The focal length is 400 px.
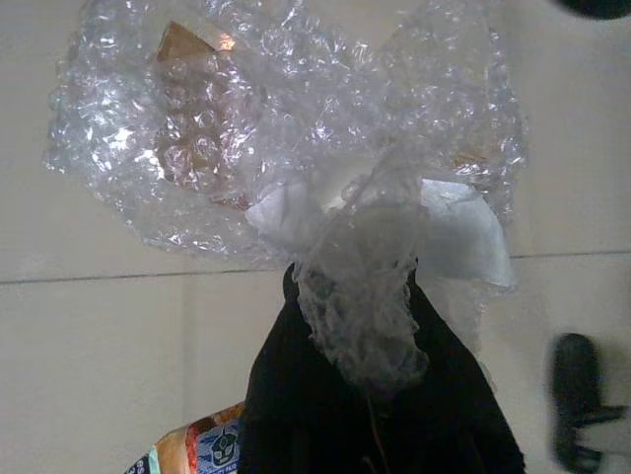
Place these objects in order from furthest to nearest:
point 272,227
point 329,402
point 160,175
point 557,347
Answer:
point 557,347
point 160,175
point 272,227
point 329,402

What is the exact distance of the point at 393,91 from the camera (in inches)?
4.32

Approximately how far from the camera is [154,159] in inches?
4.93

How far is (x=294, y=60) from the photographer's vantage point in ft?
0.38

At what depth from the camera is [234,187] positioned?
0.381ft

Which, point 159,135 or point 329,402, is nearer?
point 329,402

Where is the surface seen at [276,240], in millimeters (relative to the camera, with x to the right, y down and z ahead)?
(-10, 1, 96)

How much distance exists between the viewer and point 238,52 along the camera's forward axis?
0.389ft

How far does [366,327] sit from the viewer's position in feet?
0.21

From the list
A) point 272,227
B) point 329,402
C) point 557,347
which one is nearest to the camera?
point 329,402

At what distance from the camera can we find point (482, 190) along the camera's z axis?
11.4cm

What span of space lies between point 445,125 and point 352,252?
0.06 metres

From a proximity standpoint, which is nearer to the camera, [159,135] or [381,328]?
[381,328]

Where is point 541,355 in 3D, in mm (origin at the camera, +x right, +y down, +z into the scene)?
(334, 177, 596)

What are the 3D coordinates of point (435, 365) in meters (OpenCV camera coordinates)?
(0.018, 0.020, 0.061)

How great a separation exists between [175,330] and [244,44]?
58.2cm

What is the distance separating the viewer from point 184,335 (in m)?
0.63

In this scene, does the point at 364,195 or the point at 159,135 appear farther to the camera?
the point at 159,135

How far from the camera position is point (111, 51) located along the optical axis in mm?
130

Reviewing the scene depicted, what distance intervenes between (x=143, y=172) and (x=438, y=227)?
0.296 ft

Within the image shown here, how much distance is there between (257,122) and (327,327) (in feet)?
0.24

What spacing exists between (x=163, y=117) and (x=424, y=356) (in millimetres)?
105
